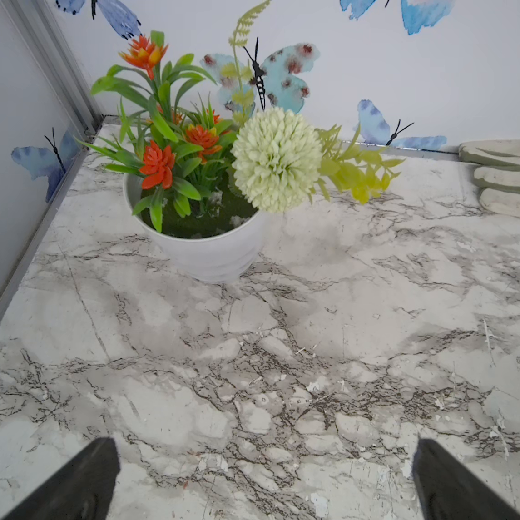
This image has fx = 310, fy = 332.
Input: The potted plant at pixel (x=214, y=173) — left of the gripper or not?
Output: Yes.
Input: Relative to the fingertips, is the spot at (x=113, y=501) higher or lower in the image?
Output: Lower.
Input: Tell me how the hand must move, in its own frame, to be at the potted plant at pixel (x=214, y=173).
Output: 3.3 cm to the left, 5.0 cm up, 17.4 cm forward.
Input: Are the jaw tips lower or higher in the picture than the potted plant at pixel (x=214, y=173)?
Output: Lower.
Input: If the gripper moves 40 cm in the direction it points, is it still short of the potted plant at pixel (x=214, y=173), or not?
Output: No.
